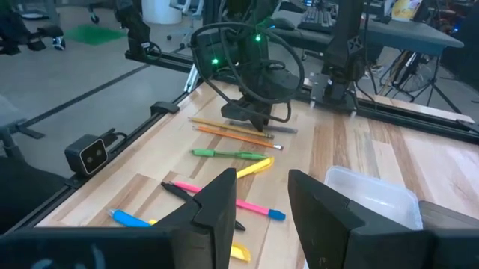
As the camera sees it, are both 'the gripper isn't right of the black pen @ [168, 186]' and 'the black pen @ [168, 186] isn't left of the gripper' true?
Answer: no
Scanning the image from left to right, would you reach the pink highlighter @ [277, 215] after or before the gripper?
Answer: after
With only leftward moves allowed in the camera's view, which of the green pen @ [198, 152] or the pink highlighter @ [277, 215] should be moved to close the gap between them?
Answer: the pink highlighter
After rotating the image 180 degrees, would the pink highlighter @ [277, 215] be shown lower than the green pen @ [198, 152]?
Answer: no
